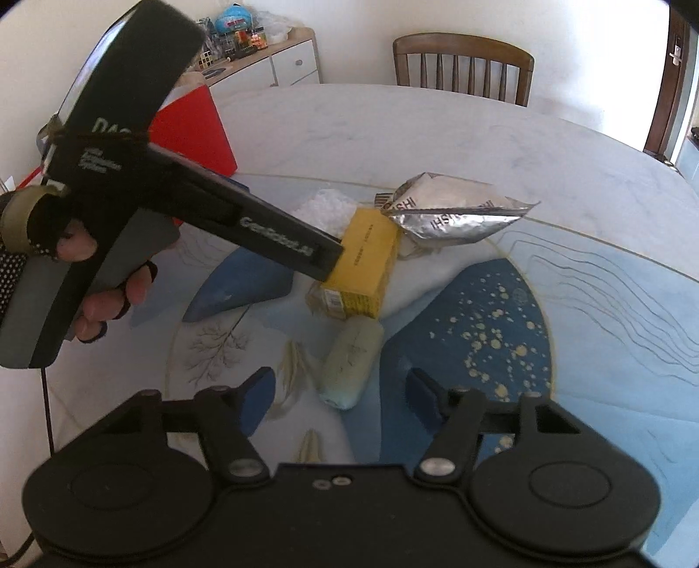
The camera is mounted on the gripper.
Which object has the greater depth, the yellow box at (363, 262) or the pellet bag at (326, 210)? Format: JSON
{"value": "pellet bag"}
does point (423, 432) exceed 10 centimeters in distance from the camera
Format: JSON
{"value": true}
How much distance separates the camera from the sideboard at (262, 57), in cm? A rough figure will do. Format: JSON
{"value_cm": 74}
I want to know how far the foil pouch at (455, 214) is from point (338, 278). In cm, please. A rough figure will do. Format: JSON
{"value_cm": 8}
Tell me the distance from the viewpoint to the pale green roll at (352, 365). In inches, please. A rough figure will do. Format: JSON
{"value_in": 6}
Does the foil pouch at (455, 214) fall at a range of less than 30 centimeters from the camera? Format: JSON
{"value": true}
